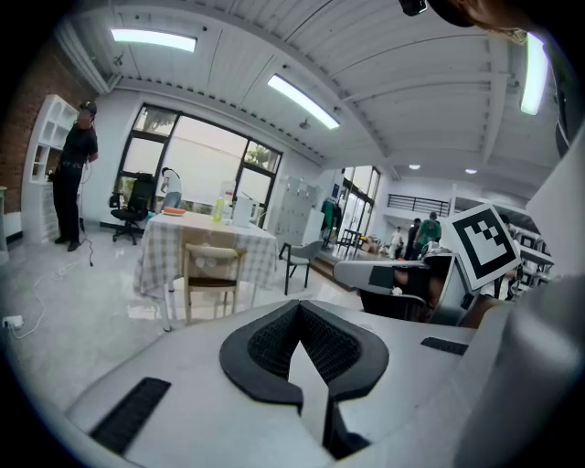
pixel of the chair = (211, 273)
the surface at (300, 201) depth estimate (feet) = 11
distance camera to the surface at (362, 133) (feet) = 7
